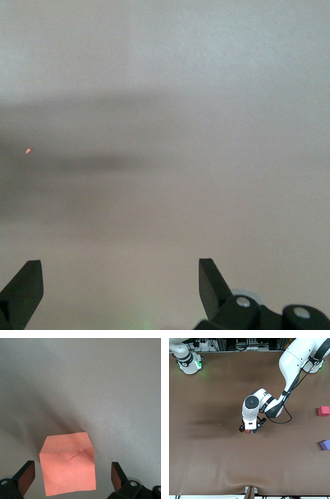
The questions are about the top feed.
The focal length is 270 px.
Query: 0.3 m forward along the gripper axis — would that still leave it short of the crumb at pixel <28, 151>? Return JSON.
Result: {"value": true}
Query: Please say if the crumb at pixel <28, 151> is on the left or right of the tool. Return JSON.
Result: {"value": "left"}
